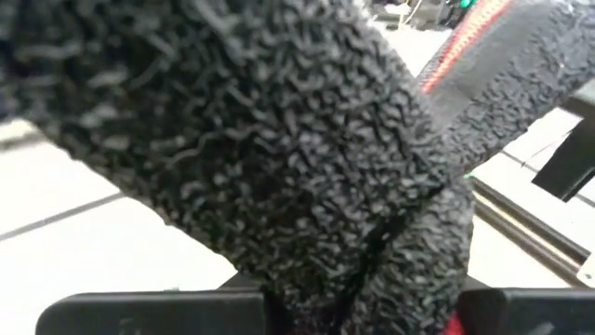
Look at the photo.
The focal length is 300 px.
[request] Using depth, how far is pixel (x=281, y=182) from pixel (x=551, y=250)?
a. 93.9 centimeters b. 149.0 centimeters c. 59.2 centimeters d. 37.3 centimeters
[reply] c.
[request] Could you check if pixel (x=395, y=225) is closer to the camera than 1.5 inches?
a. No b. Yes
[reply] a.
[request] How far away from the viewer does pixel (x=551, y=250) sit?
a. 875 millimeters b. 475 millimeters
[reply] b.
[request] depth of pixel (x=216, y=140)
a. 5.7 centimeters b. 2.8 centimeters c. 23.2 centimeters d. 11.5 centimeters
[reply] a.
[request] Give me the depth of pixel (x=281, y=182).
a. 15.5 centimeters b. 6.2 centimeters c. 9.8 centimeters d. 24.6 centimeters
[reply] b.
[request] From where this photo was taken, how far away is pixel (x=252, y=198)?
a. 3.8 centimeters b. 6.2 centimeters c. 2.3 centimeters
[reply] b.
